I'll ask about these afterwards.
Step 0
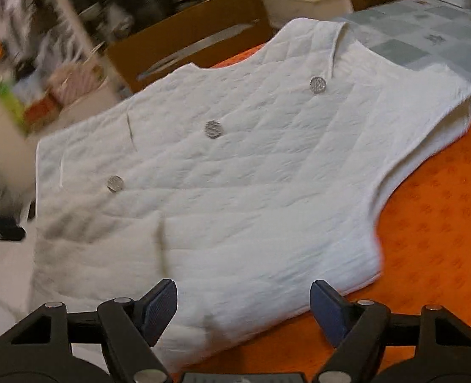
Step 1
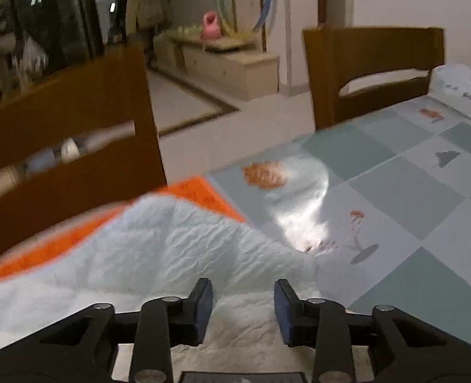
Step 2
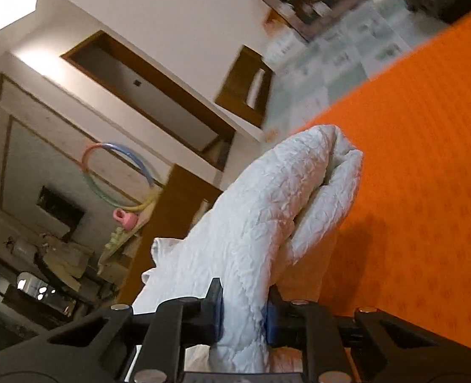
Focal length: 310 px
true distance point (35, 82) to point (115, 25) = 193 cm
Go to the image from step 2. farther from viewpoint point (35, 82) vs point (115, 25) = point (35, 82)
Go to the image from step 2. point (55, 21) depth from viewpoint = 258 cm
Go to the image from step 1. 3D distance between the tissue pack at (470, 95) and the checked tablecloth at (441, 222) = 30 cm
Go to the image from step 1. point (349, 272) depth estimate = 23 cm
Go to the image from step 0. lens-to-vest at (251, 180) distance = 27 cm
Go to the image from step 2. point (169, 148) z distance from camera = 315 cm
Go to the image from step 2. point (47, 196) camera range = 385 cm
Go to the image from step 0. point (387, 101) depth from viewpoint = 28 cm
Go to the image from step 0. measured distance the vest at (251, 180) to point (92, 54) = 265 cm
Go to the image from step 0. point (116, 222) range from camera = 29 cm
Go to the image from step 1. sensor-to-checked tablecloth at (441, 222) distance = 26 cm
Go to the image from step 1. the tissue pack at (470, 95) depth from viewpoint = 40 cm
